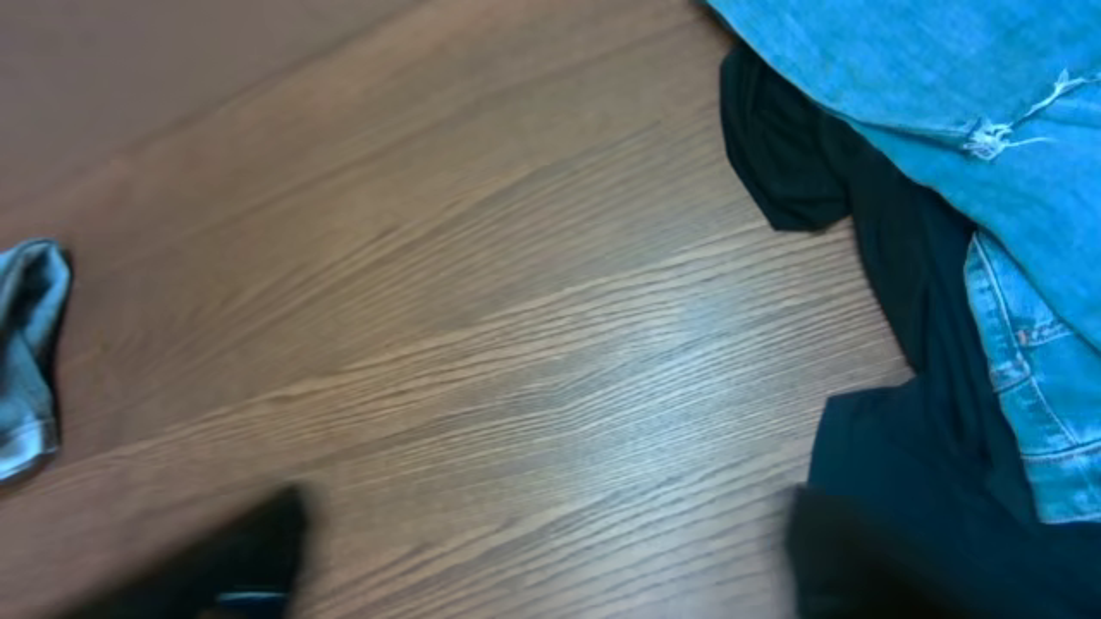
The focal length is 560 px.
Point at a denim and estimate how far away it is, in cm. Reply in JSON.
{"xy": [31, 263], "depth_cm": 62.6}
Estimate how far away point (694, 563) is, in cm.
37.9
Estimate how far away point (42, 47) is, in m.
0.556
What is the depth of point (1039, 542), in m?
0.316
